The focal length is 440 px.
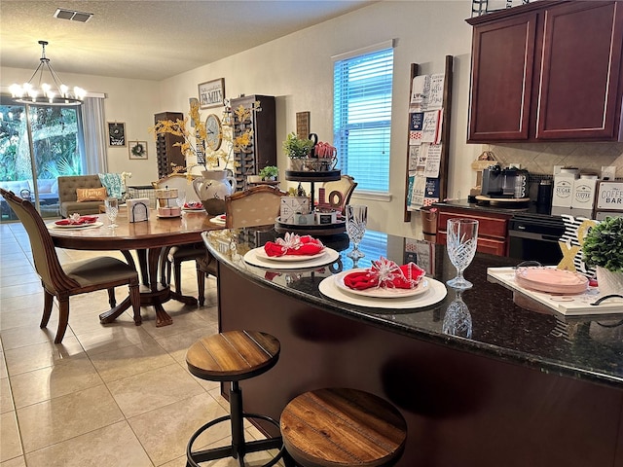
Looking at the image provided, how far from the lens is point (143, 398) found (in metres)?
2.39

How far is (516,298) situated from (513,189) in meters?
2.46

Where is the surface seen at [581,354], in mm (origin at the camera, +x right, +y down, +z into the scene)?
(527, 236, 858)

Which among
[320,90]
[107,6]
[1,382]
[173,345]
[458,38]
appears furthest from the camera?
[320,90]

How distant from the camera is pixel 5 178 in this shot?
817 cm

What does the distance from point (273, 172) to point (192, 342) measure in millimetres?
2822

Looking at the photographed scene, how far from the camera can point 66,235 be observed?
296 cm

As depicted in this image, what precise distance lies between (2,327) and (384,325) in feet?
11.5

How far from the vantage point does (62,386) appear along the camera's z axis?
251 cm

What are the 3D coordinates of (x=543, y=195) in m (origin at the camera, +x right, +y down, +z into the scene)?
(1.75, -0.29, 3.32)

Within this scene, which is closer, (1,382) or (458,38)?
(1,382)

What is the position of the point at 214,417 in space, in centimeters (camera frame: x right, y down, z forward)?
(-49, 93, 221)

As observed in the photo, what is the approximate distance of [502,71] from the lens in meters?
3.26

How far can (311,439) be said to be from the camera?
45.4 inches

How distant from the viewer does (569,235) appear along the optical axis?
1818 millimetres

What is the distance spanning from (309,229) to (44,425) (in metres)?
1.62

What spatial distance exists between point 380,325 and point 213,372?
0.72 metres

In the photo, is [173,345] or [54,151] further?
[54,151]

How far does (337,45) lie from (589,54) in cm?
281

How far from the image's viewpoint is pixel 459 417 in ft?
3.98

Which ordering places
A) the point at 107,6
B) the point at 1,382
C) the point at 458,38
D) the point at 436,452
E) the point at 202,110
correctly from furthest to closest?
the point at 202,110 → the point at 107,6 → the point at 458,38 → the point at 1,382 → the point at 436,452

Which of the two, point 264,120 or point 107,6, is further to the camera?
point 264,120

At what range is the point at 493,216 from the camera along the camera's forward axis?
3111 mm
